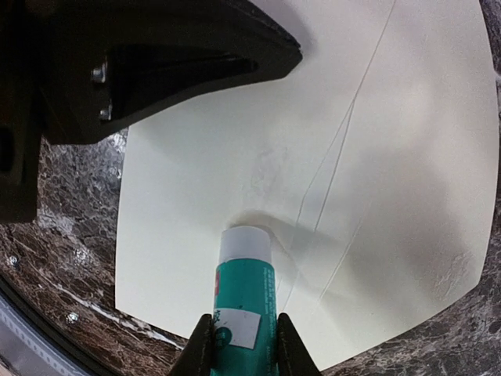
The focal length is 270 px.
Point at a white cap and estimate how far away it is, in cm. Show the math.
Location: (243, 242)
Edge pixels: (221, 244), (270, 244)
Apparent size = 270 - 221 = 49 px
True size ≈ 2.0 cm
Depth = focal length × true size / apparent size = 270 × 2.0 / 49 = 11.0 cm
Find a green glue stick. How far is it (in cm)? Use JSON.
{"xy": [244, 320], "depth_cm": 7.8}
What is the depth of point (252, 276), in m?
0.091
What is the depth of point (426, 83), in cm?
8.5
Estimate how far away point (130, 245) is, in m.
0.133
